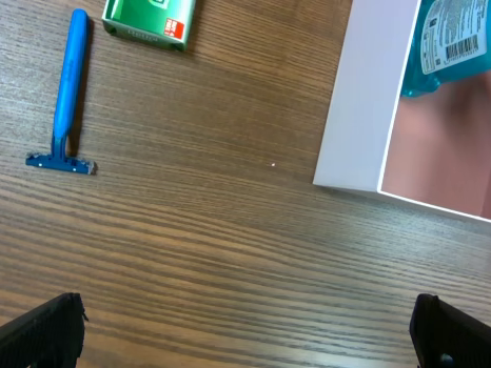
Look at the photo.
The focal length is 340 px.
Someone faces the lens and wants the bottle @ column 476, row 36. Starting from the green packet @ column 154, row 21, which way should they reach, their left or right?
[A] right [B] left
[B]
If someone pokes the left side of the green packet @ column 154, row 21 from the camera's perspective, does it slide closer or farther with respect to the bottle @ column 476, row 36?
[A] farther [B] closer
[B]
